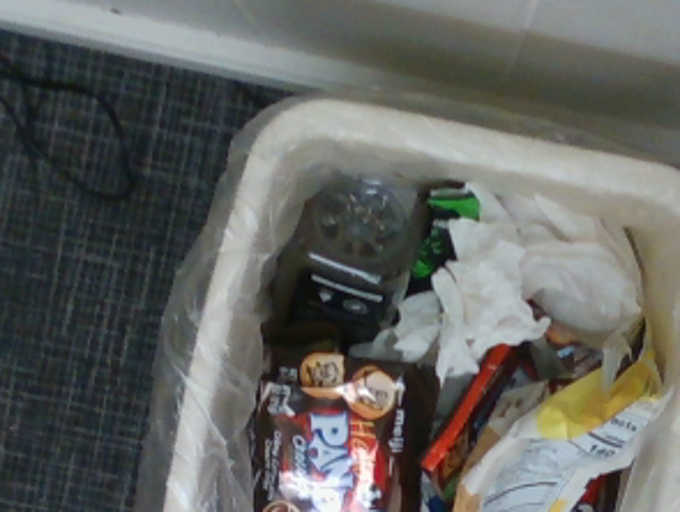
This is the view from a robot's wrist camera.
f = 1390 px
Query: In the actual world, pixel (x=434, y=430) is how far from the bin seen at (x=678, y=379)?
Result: About 0.133 metres
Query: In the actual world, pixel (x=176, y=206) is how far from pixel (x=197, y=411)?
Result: About 0.455 metres
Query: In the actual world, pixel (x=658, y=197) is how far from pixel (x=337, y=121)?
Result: About 0.149 metres
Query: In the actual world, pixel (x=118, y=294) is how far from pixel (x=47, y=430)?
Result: About 0.118 metres
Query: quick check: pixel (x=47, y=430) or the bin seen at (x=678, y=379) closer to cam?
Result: The bin seen at (x=678, y=379)
